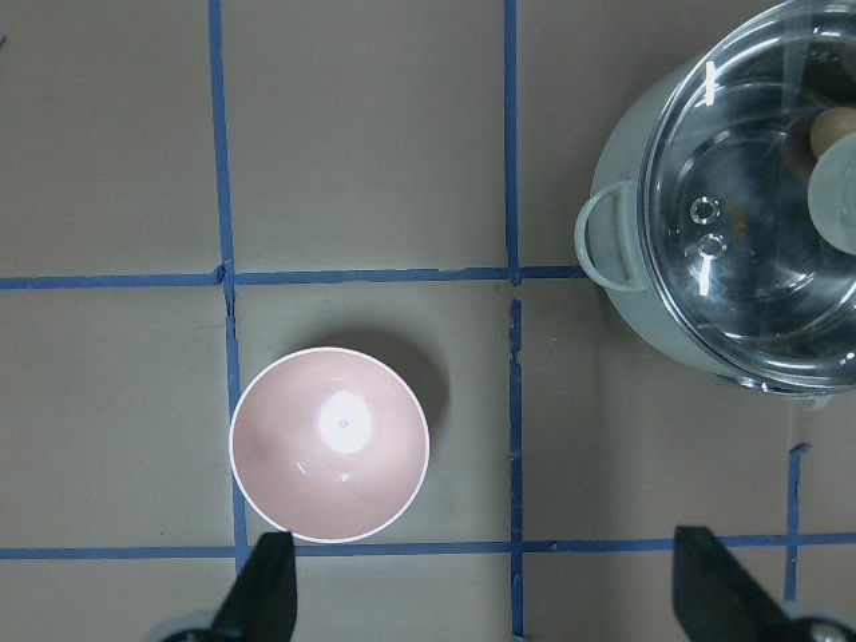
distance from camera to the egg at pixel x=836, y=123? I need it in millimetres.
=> 440 mm
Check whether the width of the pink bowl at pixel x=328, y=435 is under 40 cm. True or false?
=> true
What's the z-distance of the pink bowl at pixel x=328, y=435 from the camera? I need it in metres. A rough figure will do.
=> 0.53 m
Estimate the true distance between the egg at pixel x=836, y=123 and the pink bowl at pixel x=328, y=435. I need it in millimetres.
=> 453 mm
